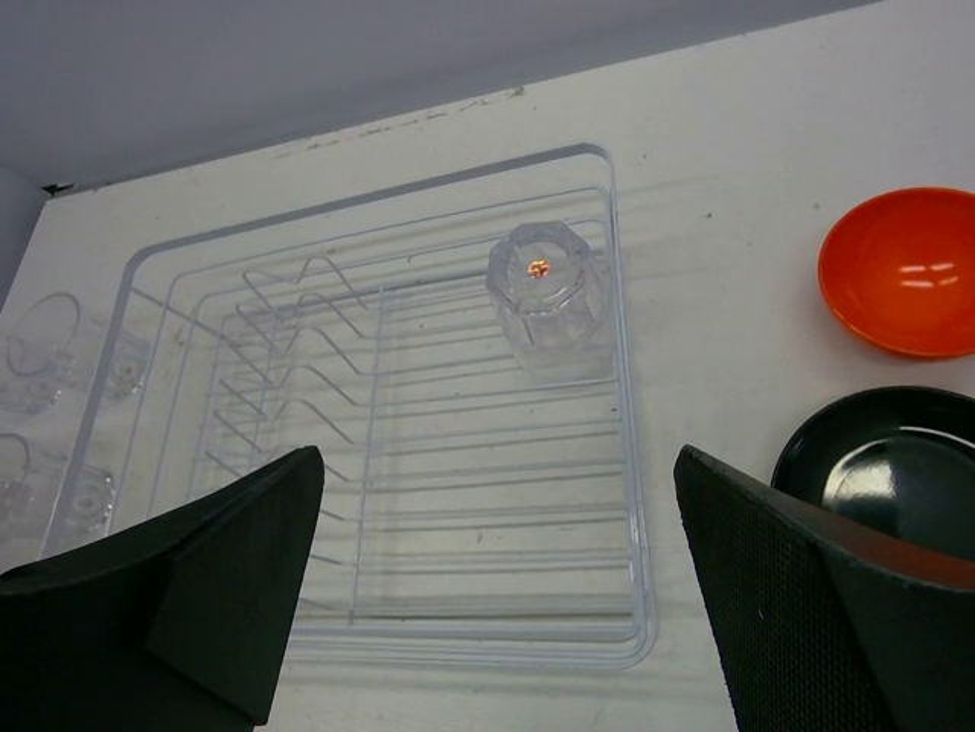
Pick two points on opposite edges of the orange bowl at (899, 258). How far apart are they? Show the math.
Real size: about 10.0 cm
Edge pixels: (896, 191), (896, 351)
Apparent size = 351 - 191 = 160 px
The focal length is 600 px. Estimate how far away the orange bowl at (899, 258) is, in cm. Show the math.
Distance = focal length * real size / apparent size = 600 * 10.0 / 160 = 37.5 cm
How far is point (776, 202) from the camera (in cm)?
44.7
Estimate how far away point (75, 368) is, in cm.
63.5
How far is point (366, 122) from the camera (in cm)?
64.3
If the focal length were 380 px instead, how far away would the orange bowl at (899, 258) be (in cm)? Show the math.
Distance = focal length * real size / apparent size = 380 * 10.0 / 160 = 23.8 cm
